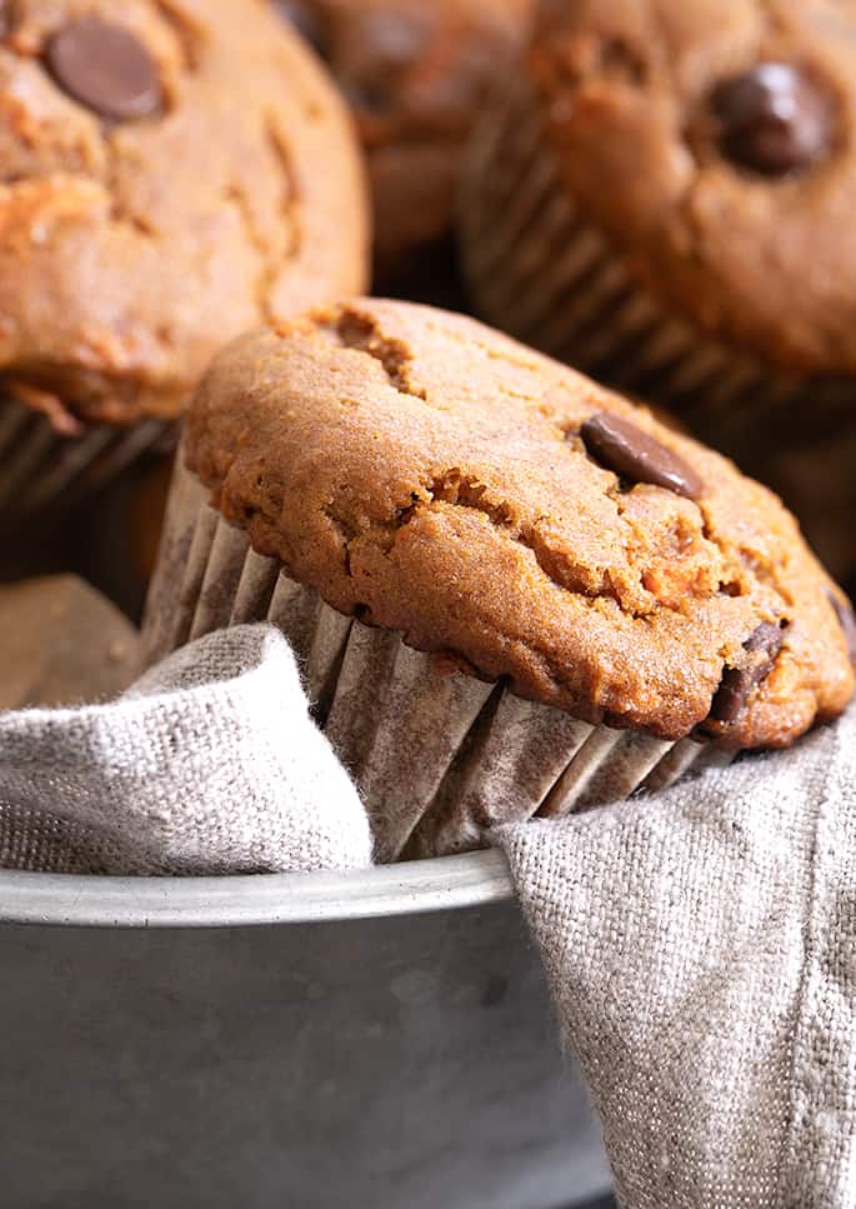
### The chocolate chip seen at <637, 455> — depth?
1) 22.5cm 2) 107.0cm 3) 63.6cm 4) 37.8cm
1)

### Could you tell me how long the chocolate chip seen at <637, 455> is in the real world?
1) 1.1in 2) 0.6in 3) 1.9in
2)

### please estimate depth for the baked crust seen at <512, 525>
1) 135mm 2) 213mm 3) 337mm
2)

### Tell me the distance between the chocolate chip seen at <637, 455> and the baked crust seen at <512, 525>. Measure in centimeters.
2.0cm

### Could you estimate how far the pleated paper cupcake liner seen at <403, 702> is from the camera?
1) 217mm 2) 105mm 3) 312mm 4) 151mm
1)

